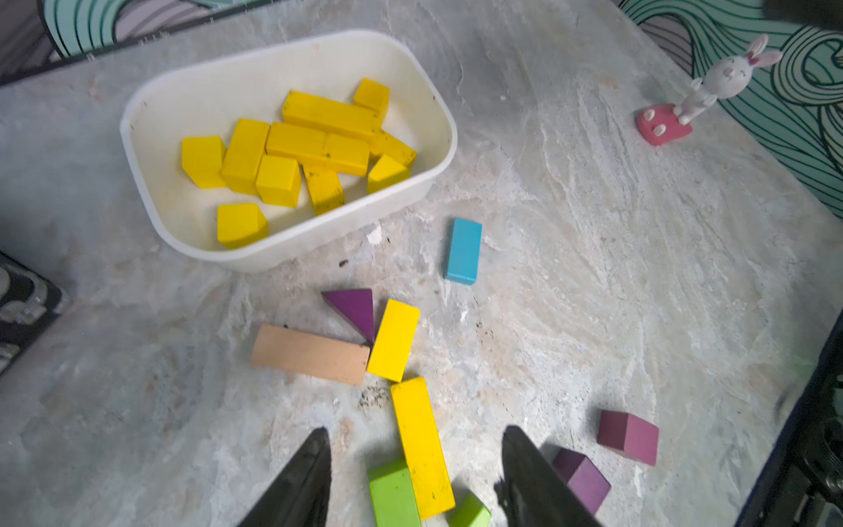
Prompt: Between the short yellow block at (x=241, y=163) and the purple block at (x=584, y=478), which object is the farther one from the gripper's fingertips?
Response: the short yellow block

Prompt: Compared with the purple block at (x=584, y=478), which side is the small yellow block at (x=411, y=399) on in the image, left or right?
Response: left

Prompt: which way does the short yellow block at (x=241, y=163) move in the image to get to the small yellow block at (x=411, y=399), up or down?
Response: down

